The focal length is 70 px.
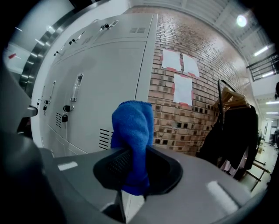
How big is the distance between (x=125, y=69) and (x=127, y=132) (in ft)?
0.56

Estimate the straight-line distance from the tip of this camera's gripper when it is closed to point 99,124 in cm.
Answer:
12.1

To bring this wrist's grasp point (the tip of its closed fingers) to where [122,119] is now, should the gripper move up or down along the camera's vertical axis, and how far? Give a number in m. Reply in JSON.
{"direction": "up", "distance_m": 0.041}

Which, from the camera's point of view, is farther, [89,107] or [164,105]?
[164,105]

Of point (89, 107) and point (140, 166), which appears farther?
point (89, 107)

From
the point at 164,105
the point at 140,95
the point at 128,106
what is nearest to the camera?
the point at 128,106

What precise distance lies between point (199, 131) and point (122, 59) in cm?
87.3

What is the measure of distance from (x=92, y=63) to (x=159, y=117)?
577 millimetres

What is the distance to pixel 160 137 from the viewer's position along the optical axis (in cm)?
56.6

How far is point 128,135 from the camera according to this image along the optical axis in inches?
3.43

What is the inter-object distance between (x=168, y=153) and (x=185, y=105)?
64.7 centimetres

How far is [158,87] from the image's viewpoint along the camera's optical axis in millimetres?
585

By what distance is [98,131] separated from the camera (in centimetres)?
16.2

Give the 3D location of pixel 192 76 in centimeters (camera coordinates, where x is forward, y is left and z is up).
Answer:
(57.1, -57.9, 39.2)

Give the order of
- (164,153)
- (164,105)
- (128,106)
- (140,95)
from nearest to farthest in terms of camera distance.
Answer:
1. (164,153)
2. (128,106)
3. (140,95)
4. (164,105)

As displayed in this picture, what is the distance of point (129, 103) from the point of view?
0.335 feet

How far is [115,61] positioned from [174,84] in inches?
23.47

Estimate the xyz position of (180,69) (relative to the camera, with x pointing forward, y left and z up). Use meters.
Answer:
(0.580, -0.437, 0.458)

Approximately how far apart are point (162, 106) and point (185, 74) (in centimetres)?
45.7

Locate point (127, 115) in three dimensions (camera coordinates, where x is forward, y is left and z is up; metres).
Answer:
(0.095, 0.019, -0.005)

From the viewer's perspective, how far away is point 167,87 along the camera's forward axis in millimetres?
581

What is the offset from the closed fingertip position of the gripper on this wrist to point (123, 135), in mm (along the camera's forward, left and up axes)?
(-17, 17, 19)

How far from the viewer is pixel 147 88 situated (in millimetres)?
159

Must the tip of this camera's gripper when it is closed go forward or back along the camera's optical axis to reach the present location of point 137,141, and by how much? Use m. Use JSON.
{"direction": "back", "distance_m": 0.022}

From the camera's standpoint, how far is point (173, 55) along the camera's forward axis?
591 millimetres

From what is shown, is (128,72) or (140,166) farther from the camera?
(128,72)

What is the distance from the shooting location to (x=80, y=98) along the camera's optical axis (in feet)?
0.56
